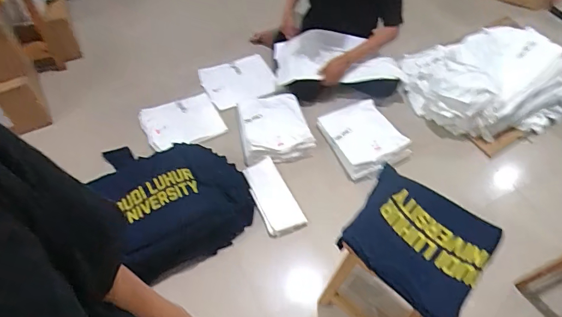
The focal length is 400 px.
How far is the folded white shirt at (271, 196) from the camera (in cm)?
164.0
